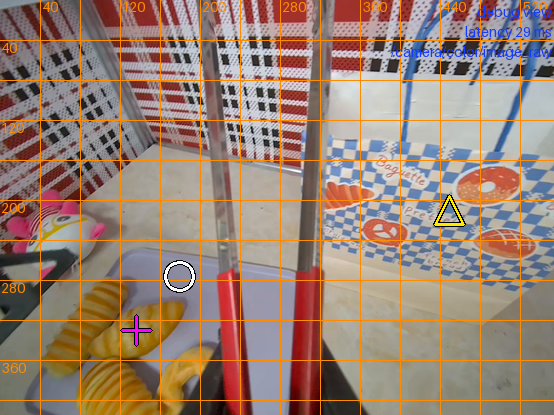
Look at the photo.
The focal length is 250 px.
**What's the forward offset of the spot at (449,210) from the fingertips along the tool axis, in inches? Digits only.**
6.6

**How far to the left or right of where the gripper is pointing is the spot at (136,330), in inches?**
left 7.7

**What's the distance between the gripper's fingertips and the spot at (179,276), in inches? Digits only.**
16.7

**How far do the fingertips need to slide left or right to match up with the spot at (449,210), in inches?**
right 7.4

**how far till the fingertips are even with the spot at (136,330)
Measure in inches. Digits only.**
7.8

